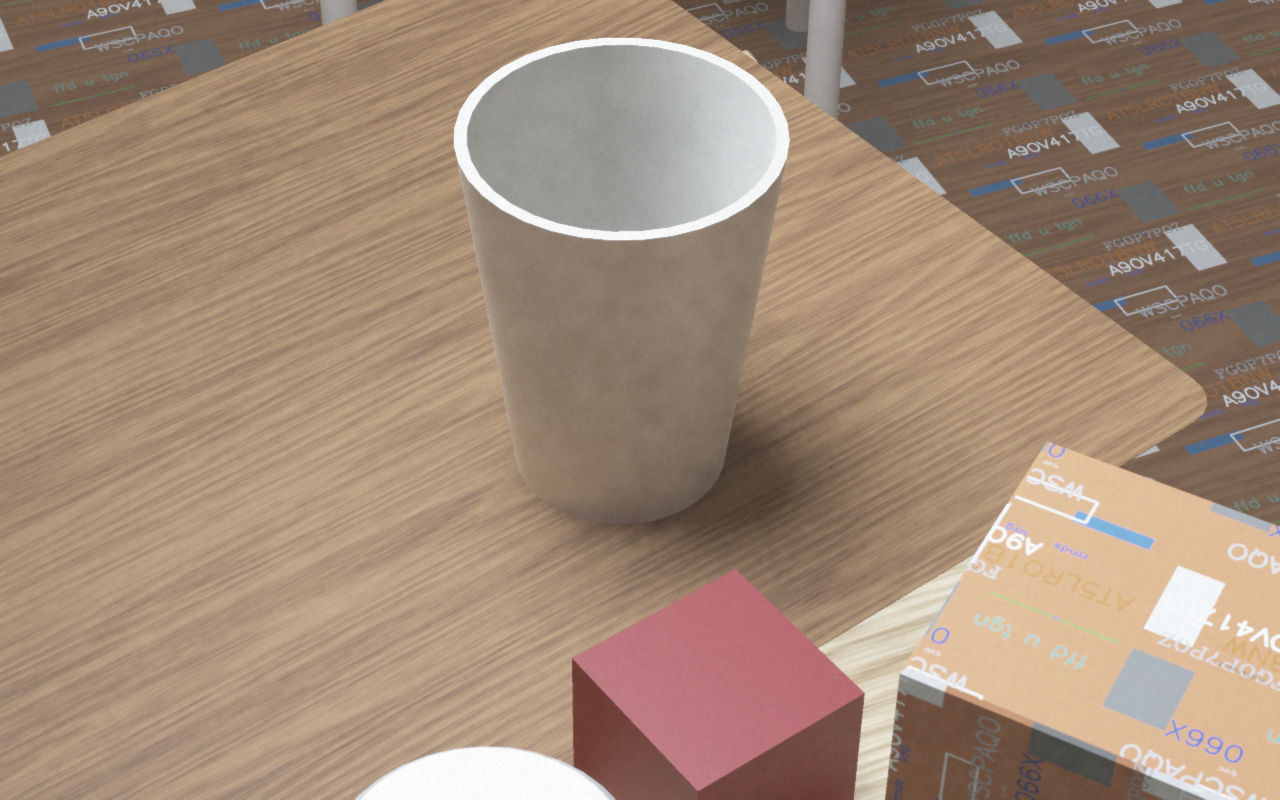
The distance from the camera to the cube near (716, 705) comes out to 560 mm.
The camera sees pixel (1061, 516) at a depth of 440 mm.
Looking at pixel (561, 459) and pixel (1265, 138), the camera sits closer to pixel (561, 459).
